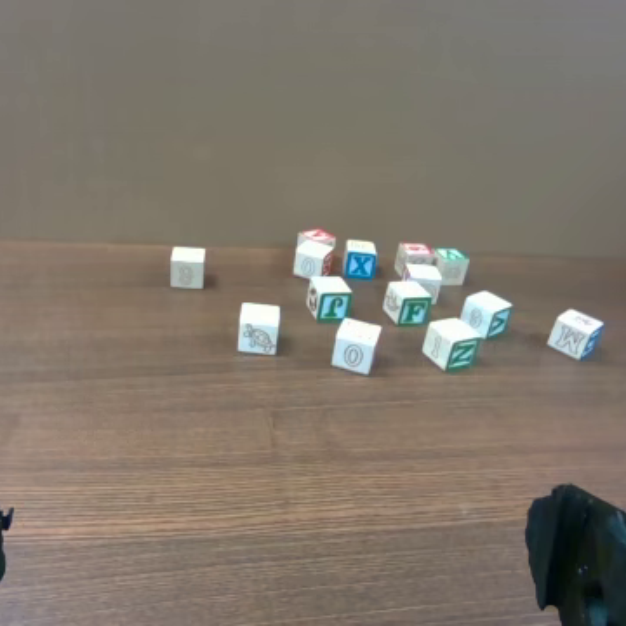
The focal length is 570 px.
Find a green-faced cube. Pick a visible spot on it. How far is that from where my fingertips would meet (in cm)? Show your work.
Where the fingertips would meet: at (271, 514), depth ≈ 9.5 cm
Green-faced cube: at (451, 346), depth ≈ 44.7 cm
Forward = object depth − fingertip depth = 44.7 − 9.5 = 35.2 cm
Right of the fingertips ≈ 13.9 cm
Down from the fingertips ≈ -0.8 cm
Straight-line distance = √(forward² + right² + down²) = √(35.2² + 13.9² + (-0.8)²) = 37.9 cm
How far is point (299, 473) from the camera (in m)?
0.344
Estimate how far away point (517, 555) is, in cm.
30.5
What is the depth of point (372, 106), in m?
0.585
